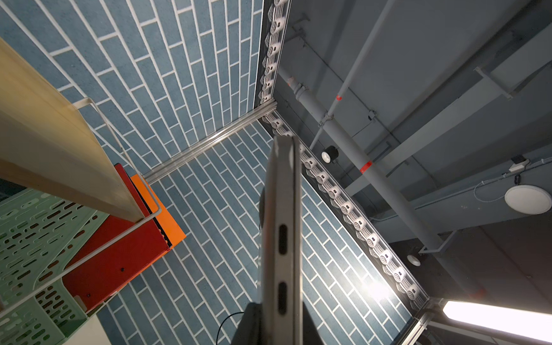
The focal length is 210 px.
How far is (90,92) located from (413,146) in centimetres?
198.7

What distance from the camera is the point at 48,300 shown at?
415 mm

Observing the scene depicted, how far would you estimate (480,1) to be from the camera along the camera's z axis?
4.218 feet

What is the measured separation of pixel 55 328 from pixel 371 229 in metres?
0.909

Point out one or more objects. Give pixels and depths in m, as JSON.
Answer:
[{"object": "grey ceiling", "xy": [440, 62], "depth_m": 1.577}, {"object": "round lamp", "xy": [528, 199], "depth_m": 1.265}, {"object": "bright strip light", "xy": [512, 325], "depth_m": 0.487}]

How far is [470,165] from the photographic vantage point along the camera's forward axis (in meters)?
1.765

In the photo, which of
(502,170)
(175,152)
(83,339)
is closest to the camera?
(83,339)

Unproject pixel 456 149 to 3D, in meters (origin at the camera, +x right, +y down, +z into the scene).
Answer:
(1.508, -0.172, 1.786)

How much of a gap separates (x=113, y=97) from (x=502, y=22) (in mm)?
1947

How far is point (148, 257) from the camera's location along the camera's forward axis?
46.4 centimetres

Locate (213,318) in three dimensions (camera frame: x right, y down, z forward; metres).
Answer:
(-0.208, 0.452, 0.685)

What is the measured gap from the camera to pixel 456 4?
1364 millimetres

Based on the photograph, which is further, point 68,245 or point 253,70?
point 253,70

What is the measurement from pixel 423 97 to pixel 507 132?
0.577 meters

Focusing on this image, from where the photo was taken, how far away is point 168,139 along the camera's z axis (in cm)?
75.3

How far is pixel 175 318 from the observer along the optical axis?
26.41 inches

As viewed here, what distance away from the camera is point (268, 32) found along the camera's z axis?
0.687 metres

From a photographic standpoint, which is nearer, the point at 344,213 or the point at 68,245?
the point at 68,245
